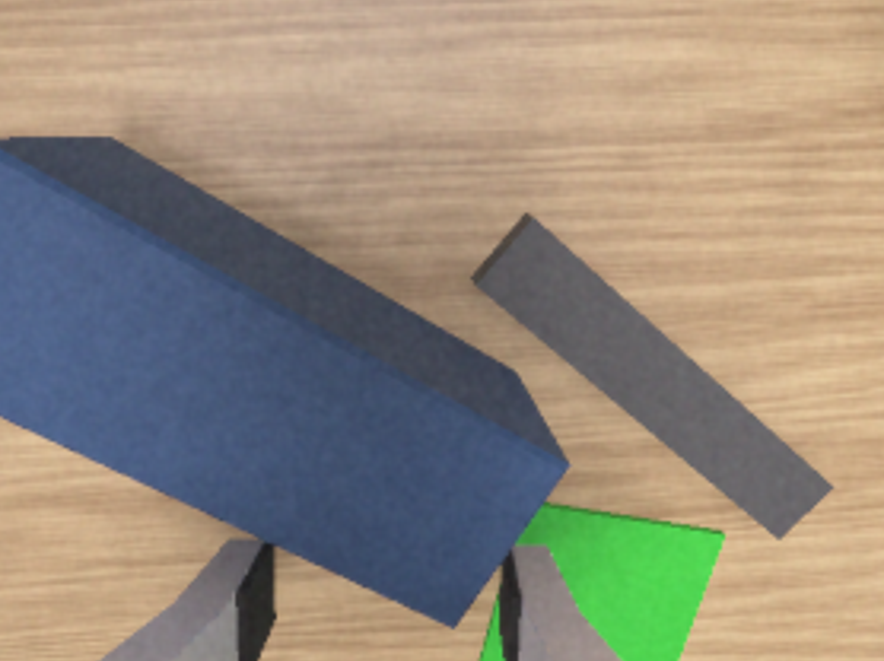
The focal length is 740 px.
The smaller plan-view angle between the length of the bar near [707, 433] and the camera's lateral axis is 40 deg.
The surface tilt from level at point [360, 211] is 0 deg.
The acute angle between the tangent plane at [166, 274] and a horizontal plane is 1 deg.
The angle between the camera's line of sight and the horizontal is 75 deg.
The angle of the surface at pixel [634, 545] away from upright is 90 deg.
